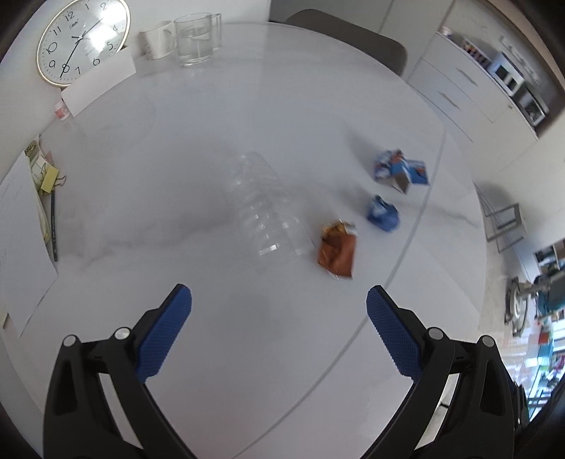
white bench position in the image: (212, 148)
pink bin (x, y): No pink bin in this image
